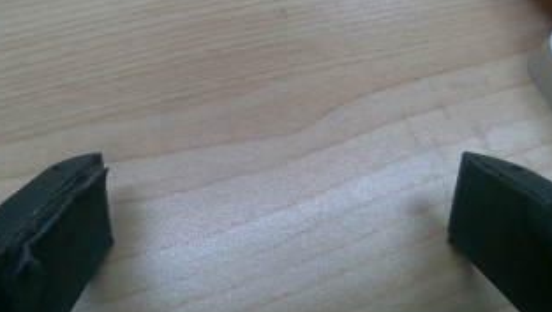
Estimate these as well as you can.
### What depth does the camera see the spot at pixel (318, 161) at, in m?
0.110 m

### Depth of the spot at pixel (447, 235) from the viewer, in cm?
10.4 cm

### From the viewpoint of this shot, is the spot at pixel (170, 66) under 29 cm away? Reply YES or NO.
YES

